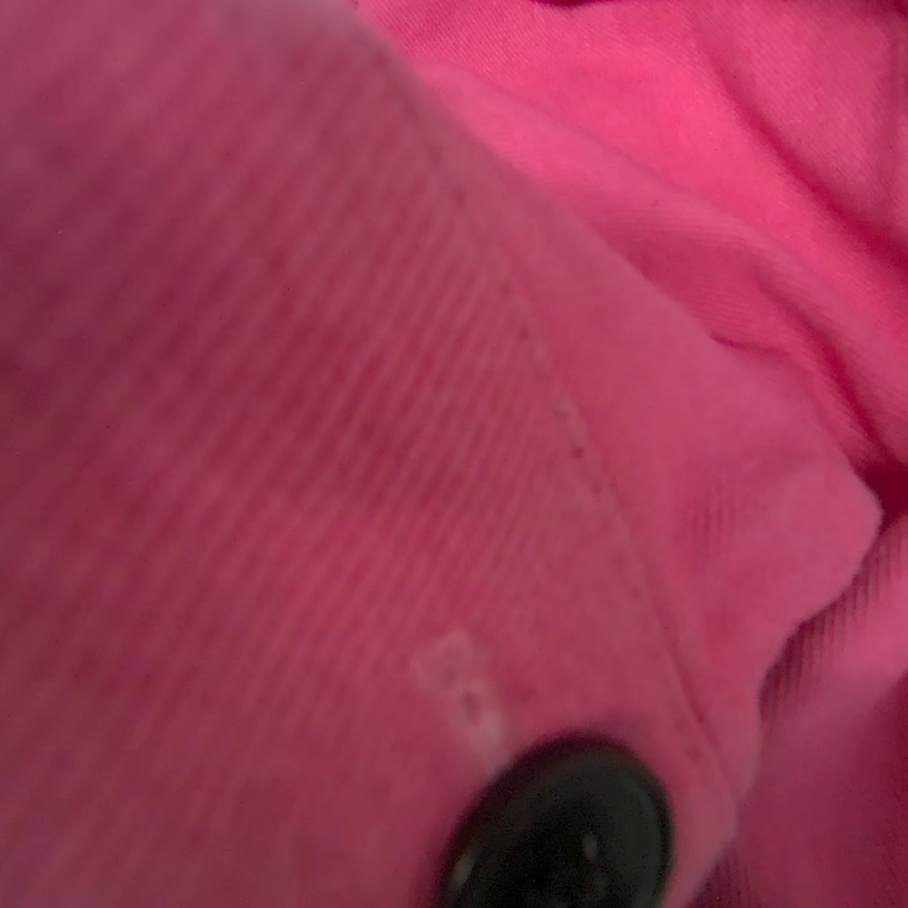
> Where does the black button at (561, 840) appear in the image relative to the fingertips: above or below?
below
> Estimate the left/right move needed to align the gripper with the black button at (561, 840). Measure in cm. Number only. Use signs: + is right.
0.4
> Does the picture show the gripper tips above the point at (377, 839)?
yes
